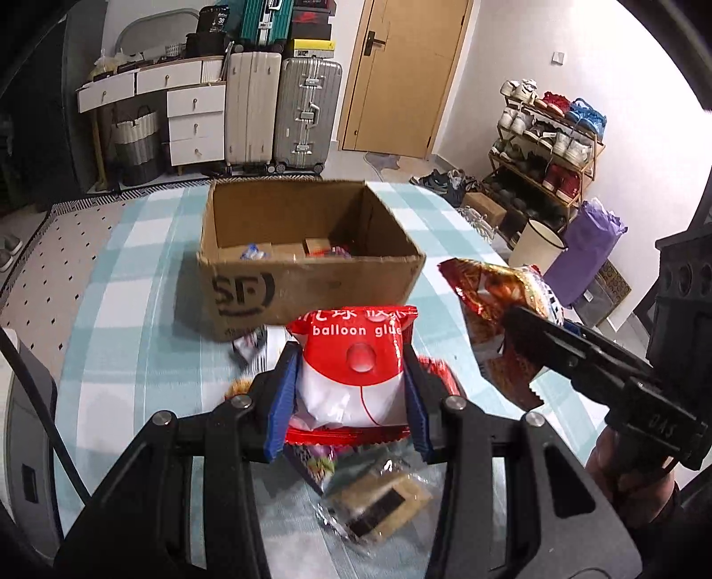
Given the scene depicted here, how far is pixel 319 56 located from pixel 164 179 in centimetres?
134.2

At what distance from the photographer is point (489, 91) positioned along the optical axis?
195.0 cm

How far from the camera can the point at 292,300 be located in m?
0.288

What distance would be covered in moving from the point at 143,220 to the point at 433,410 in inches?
23.54

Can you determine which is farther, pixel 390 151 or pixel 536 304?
pixel 390 151

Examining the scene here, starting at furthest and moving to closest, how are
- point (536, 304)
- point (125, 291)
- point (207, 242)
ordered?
point (125, 291) → point (207, 242) → point (536, 304)

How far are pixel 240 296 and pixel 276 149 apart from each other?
1.636 metres

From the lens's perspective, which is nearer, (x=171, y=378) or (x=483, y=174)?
(x=171, y=378)

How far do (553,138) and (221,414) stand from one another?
2.024 meters

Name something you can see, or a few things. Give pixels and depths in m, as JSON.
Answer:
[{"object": "checked tablecloth", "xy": [147, 311], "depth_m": 0.303}, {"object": "open cardboard box", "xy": [311, 285], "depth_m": 0.279}, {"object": "shoe rack", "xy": [547, 147], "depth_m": 1.260}, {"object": "noodle bag", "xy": [489, 311], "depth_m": 0.166}]

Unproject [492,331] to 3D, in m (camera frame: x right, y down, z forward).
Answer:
(0.096, 0.034, 0.164)

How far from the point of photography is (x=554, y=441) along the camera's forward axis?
0.167ft

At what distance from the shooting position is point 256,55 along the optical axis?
43.70 inches

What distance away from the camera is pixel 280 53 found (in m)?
1.207

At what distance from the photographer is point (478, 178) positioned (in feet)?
7.682

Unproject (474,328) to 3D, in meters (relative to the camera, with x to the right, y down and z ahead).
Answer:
(0.087, 0.034, 0.175)

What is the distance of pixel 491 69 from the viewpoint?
1.817 metres

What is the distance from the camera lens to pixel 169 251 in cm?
39.4
